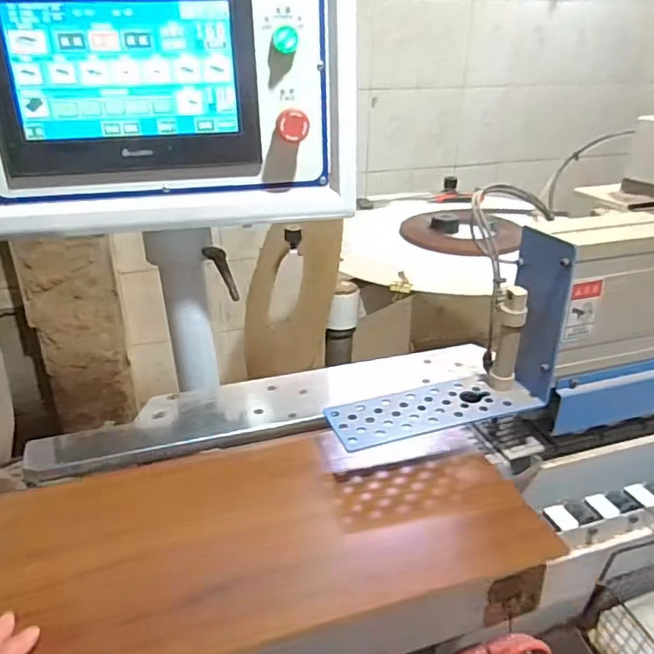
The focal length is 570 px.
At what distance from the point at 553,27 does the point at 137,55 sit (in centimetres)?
243.0

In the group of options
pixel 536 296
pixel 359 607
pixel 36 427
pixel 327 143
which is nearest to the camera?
pixel 359 607

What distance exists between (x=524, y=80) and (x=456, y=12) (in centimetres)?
46.6

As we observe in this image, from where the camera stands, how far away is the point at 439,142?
247.6 cm

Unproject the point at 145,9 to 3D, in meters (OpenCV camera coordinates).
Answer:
(-0.187, -0.324, 0.591)

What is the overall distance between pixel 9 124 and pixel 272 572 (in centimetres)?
53.1

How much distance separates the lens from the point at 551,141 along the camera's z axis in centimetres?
262.8

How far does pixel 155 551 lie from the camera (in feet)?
1.744

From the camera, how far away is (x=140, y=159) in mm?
631

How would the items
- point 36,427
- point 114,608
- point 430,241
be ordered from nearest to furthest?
point 114,608, point 430,241, point 36,427

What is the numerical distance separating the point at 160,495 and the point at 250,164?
0.377 m

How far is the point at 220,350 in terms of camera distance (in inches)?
96.79

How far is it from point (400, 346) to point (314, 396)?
7.038 feet

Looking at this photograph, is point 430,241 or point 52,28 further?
point 430,241

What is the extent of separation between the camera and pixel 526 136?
259.7cm

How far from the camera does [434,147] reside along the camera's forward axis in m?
2.475

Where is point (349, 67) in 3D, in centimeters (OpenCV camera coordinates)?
(2.5, -28.3, 63.2)

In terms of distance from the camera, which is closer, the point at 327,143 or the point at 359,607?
the point at 359,607

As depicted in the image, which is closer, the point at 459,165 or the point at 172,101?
the point at 172,101

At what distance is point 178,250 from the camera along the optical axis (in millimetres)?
730

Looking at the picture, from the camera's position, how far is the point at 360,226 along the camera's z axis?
149.1 cm

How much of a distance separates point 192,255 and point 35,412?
1.856 m

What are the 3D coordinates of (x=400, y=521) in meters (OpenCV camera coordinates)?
(0.074, 0.199, 0.577)
